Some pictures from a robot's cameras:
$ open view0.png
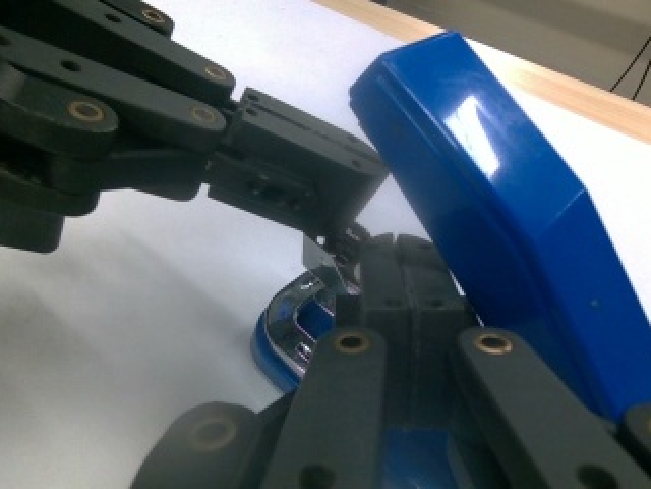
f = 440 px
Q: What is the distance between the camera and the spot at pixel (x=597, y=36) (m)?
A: 1.070 m
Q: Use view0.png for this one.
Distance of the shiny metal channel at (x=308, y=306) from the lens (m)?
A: 0.135 m
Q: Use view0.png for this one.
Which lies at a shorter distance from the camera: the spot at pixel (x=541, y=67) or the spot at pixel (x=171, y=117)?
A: the spot at pixel (x=171, y=117)
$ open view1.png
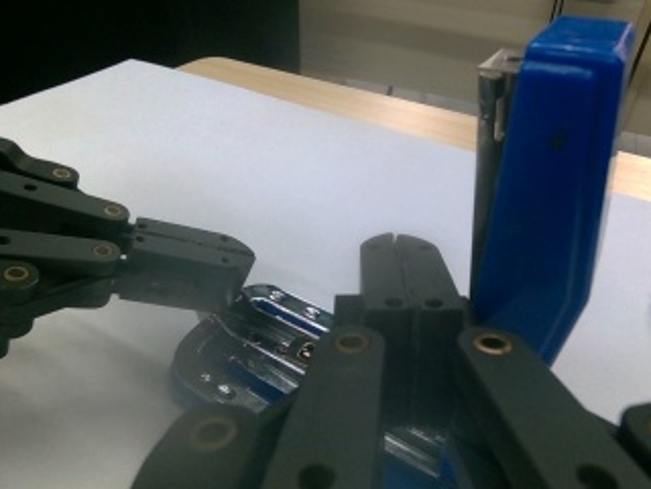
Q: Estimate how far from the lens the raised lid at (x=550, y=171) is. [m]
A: 0.064 m
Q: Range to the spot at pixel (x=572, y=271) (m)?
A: 0.068 m
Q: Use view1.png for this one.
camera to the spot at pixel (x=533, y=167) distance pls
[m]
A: 0.065 m
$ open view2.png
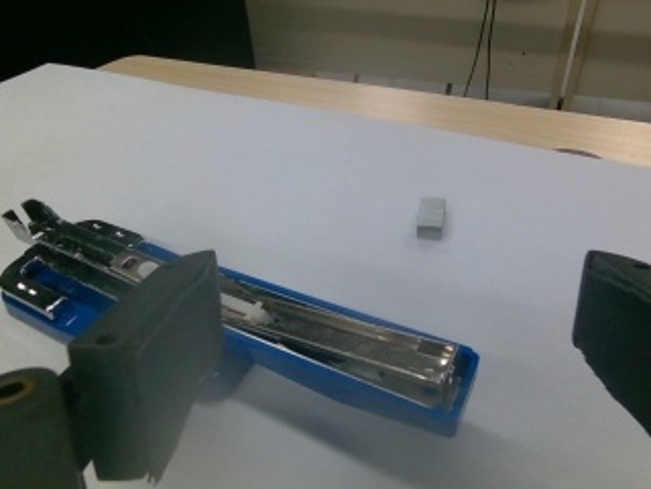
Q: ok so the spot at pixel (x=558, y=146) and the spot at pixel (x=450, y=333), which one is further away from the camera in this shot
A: the spot at pixel (x=558, y=146)
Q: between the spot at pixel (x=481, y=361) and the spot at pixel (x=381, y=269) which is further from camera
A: the spot at pixel (x=381, y=269)
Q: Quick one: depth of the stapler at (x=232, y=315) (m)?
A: 0.155 m
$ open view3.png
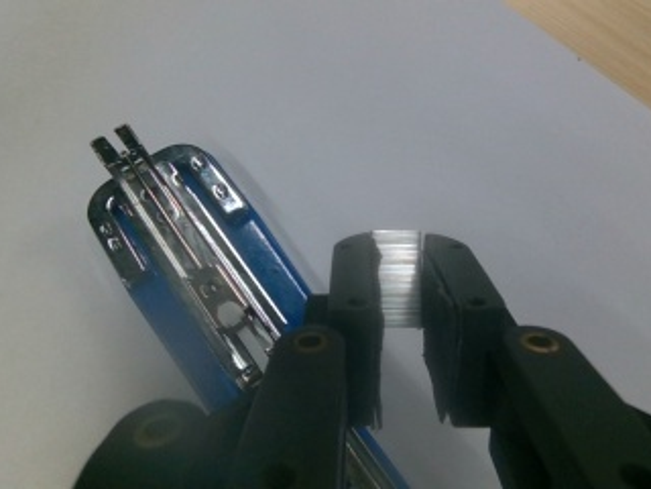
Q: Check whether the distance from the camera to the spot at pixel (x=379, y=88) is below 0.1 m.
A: no
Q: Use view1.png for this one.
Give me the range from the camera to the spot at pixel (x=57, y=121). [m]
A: 0.358 m
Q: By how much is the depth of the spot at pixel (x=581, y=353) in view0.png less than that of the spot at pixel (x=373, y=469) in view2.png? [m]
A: 0.071 m
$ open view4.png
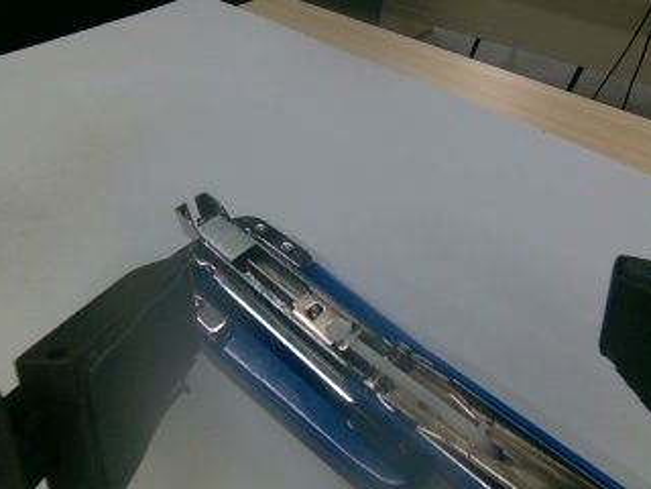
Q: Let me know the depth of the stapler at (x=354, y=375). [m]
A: 0.134 m
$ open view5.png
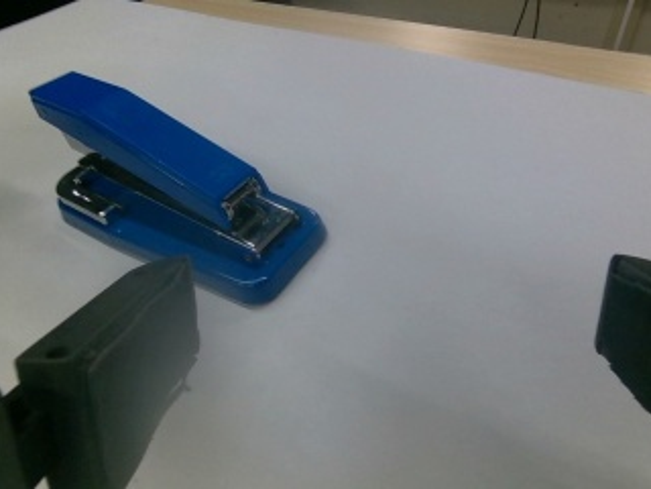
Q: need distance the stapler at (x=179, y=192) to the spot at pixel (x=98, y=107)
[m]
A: 0.053 m
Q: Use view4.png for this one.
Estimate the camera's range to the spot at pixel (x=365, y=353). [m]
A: 0.138 m
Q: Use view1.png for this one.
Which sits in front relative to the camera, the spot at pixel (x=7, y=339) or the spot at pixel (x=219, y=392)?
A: the spot at pixel (x=7, y=339)
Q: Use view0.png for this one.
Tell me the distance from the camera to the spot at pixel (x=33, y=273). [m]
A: 0.164 m
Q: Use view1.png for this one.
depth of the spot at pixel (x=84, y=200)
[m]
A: 0.148 m
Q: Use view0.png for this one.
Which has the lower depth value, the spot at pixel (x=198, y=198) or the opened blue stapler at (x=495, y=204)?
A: the opened blue stapler at (x=495, y=204)
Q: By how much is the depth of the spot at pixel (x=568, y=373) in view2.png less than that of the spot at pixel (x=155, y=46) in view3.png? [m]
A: 0.089 m
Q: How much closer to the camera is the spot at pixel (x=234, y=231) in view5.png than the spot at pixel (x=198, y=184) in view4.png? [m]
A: 0.080 m
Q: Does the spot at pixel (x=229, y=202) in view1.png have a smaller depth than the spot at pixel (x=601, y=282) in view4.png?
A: no
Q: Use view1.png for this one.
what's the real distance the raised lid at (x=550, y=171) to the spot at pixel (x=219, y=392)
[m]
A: 0.128 m
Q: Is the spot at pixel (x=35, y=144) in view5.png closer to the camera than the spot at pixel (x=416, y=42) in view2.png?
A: yes
